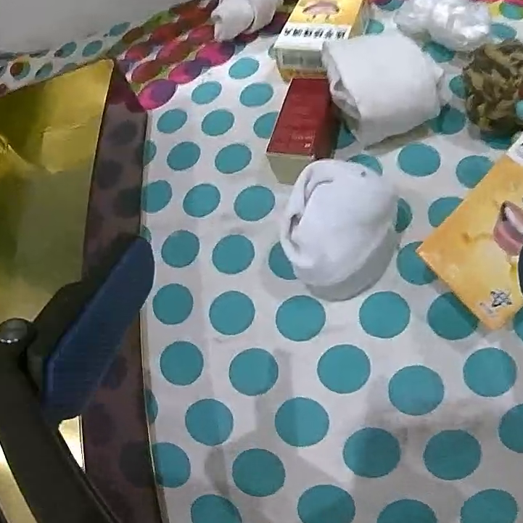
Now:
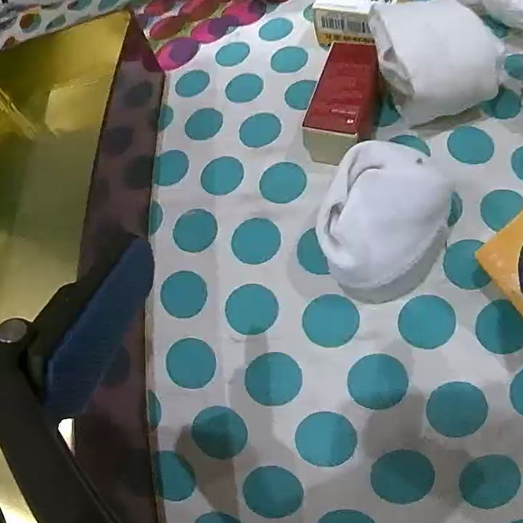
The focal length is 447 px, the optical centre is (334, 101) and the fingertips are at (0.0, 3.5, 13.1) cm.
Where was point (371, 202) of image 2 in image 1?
[324, 210]
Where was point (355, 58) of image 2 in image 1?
[311, 90]
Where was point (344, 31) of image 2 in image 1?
[302, 66]
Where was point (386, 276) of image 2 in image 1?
[342, 274]
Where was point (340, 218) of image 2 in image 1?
[299, 226]
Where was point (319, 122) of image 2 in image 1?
[281, 148]
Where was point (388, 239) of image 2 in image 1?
[340, 241]
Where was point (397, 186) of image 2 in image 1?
[345, 196]
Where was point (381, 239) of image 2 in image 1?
[334, 241]
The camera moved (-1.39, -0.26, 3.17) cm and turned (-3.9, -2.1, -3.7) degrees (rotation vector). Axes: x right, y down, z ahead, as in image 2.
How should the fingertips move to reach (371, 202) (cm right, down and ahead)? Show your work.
Match in image 1: (324, 210)
Lens distortion: small
With the camera's turn undone = (324, 210) rotated by (3.9, 2.1, 3.7) degrees = (334, 178)
Disparity in x = 334 - 371 = -37 px
Pixels from centre = 334 - 334 = 0 px
Depth = (focal length · move right - pixels from centre · move ahead) / disparity = (447 · (-1.39) - 0 · 3.17) / (-37) = (-621.33 - 0) / (-37) = -621.33 / (-37) = 16.8 cm
Right of the camera = (x - centre x) · depth / focal length = (371 - 334) · 16.8 / 447 = 1.4 cm
Down from the camera = (y - centre y) · depth / focal length = (202 - 101) · 16.8 / 447 = 3.8 cm
Offset = (right, down, depth) - fingertips = (1.4, 3.8, 16.8) - (0.0, 3.5, 13.1) = (1.4, 0.3, 3.7) cm
Would the fingertips close on that exact spot? no
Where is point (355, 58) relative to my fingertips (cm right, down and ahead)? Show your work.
Match in image 1: (311, 90)
Lens distortion: small
With the camera's turn undone = (311, 90) rotated by (3.9, 2.1, 3.7) degrees = (329, 59)
Disparity in x = 329 - 355 = -26 px
Pixels from centre = 329 - 334 = -5 px
Depth = (focal length · move right - pixels from centre · move ahead) / disparity = (447 · (-1.39) - (-5) · 3.17) / (-26) = (-621.33 - (-15.85)) / (-26) = -605.48 / (-26) = 23.3 cm
Right of the camera = (x - centre x) · depth / focal length = (355 - 334) · 23.3 / 447 = 1.1 cm
Down from the camera = (y - centre y) · depth / focal length = (58 - 101) · 23.3 / 447 = -2.2 cm
Offset = (right, down, depth) - fingertips = (1.1, -2.2, 23.3) - (0.0, 3.5, 13.1) = (1.1, -5.7, 10.2) cm
Would the fingertips close on that exact spot? no
